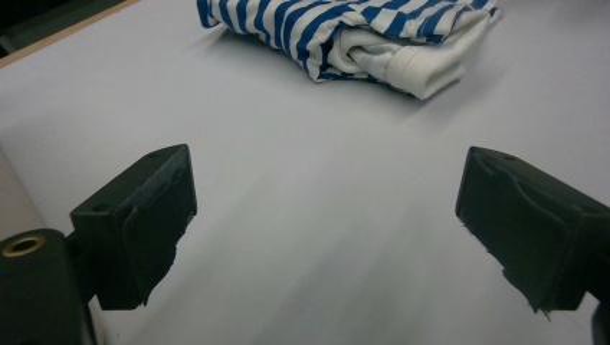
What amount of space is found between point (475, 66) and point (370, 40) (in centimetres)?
7.5

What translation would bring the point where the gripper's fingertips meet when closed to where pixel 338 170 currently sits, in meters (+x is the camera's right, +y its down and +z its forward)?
(0.008, -0.003, 0.050)

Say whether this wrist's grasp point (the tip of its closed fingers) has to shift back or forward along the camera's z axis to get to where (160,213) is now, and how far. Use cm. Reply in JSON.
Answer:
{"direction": "back", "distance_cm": 3.4}

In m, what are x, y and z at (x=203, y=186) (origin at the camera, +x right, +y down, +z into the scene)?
(-0.054, 0.007, 0.168)

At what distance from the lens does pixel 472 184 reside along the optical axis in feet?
0.290

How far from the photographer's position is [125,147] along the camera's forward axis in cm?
19.9

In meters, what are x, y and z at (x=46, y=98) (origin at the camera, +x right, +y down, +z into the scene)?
(-0.213, -0.062, 0.256)

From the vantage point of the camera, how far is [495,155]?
0.281ft

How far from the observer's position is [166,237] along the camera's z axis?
8.0cm

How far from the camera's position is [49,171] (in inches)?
7.65

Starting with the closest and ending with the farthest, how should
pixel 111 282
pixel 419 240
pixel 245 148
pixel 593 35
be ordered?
pixel 111 282 < pixel 419 240 < pixel 245 148 < pixel 593 35

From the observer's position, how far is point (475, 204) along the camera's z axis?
0.286 ft

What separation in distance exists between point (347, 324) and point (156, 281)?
0.071 m

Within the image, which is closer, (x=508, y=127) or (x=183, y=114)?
(x=508, y=127)

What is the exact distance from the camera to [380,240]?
0.437ft

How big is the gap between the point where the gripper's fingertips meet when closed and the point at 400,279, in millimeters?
49

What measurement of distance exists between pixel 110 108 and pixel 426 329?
24.8cm

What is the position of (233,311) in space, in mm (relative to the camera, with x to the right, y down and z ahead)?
(-28, 55, 123)

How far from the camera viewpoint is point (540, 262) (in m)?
0.067

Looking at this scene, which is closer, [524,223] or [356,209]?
[524,223]

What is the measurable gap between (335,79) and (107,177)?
15.6 centimetres

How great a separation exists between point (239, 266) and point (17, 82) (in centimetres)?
30.3

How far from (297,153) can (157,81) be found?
14.9 centimetres

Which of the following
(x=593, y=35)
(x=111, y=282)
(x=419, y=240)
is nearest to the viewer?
(x=111, y=282)

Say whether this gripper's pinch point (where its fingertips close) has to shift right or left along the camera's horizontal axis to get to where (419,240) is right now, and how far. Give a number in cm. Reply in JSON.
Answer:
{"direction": "right", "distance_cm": 3.8}

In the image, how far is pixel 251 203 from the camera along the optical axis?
0.156 metres

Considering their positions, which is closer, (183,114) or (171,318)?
(171,318)
